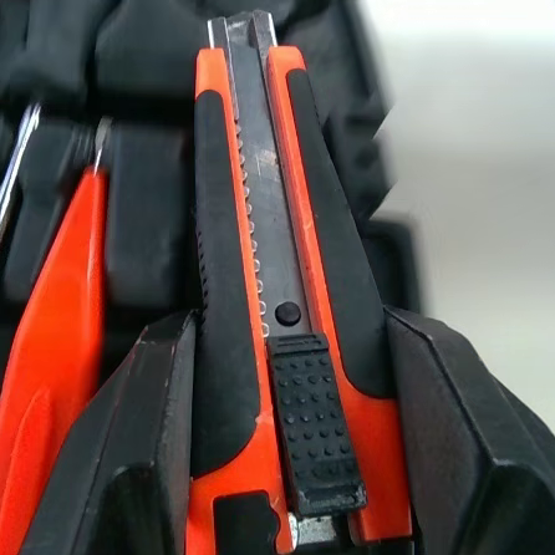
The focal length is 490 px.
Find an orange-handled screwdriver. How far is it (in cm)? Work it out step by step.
Pixel: (54, 361)
Opposite edges: (12, 353), (96, 374)
Span in the image = √((96 − 12)² + (374 − 353)²) = 87 px
Physical span ≈ 1.6 cm
Depth = focal length × physical span ÷ span in the image = 490 × 1.6 ÷ 87 = 9.0 cm
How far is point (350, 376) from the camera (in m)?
0.091
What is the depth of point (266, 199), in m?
0.119
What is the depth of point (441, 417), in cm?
7.0
